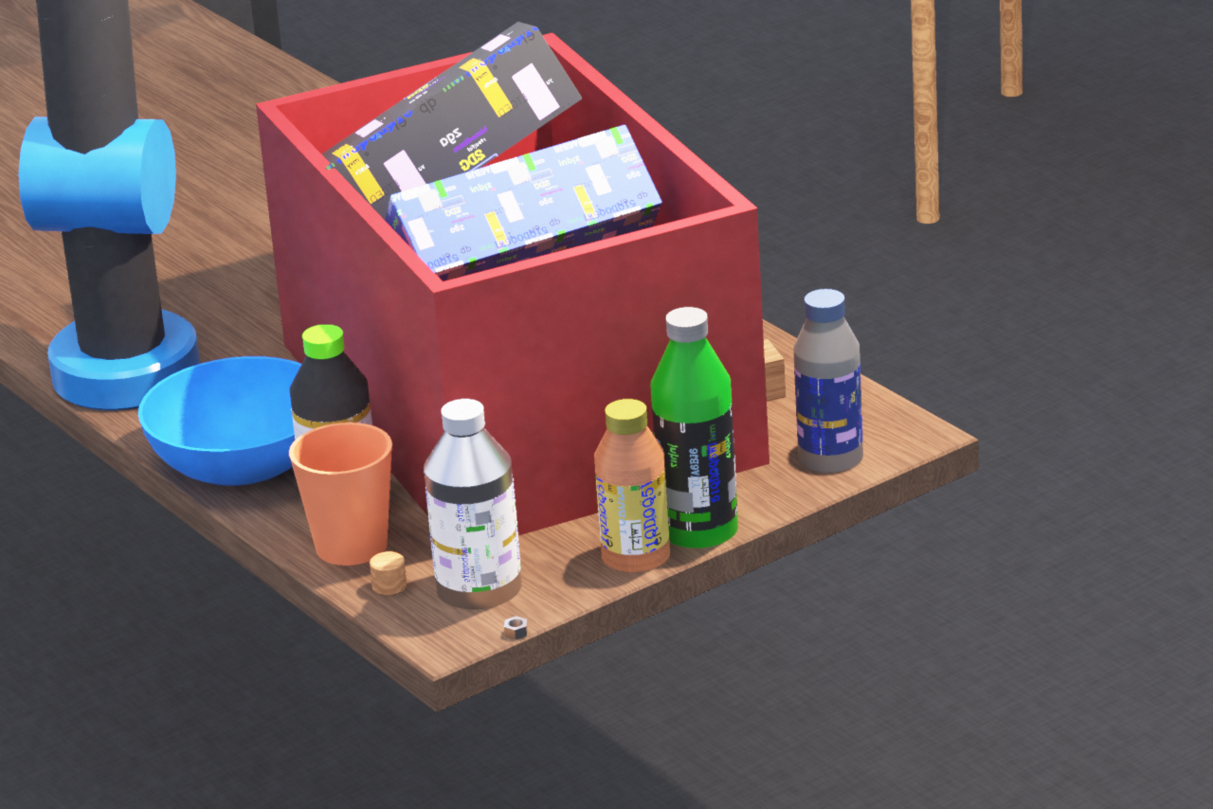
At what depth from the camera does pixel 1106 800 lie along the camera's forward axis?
11.845 feet

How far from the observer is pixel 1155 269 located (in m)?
4.545

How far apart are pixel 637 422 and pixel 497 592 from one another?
16.1 centimetres

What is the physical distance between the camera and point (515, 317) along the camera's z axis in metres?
2.788

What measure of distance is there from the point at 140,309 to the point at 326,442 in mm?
285

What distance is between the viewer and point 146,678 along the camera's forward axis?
3901mm

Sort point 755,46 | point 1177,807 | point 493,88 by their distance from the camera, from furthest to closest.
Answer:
point 755,46 → point 1177,807 → point 493,88

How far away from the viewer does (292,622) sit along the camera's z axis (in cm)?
397.7

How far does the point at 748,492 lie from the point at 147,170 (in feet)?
1.776

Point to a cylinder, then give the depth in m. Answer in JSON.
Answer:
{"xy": [388, 573], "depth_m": 2.800}

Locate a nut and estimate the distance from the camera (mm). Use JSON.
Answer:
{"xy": [515, 627], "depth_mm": 2744}

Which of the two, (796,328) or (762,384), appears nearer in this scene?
(762,384)

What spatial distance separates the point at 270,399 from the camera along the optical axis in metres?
3.033

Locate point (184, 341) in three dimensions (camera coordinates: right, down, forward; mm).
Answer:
(-343, -51, 3106)

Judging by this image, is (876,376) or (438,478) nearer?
(438,478)

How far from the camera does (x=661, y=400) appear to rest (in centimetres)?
279.0

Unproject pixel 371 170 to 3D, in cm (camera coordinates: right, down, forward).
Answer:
(-18.2, -18.1, 294.8)

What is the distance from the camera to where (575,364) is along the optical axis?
2828mm

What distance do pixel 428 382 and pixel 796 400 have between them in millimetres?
294
